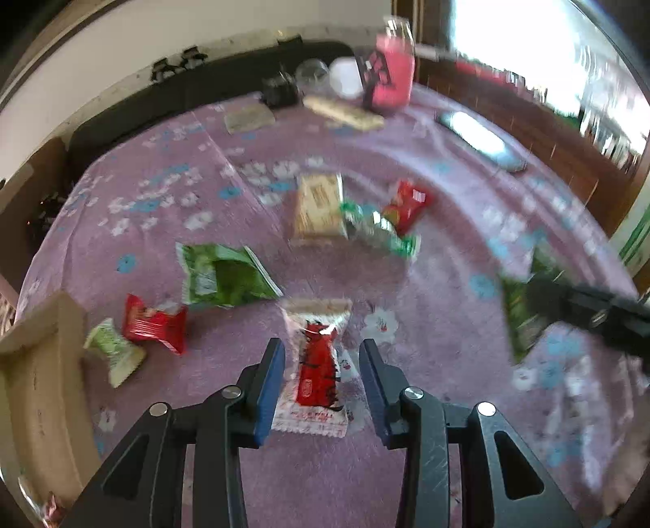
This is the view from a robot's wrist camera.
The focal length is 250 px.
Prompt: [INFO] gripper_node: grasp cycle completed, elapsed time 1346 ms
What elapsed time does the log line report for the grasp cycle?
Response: 1346 ms

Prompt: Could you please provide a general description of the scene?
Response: A round table covered with a purple floral cloth holds several small wrapped items in red, green and beige packaging. Black gripper jaws reach in from the bottom of the view, and an open cardboard box is at the left. A phone and a pink bottle are towards the back of the table.

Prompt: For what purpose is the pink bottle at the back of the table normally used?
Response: Holding liquid.

Prompt: depth from camera for the purple flowered cloth located at (163, 195)
In inches, please. Tell me briefly.
Response: Roughly 9.3 in from the viewpoint.

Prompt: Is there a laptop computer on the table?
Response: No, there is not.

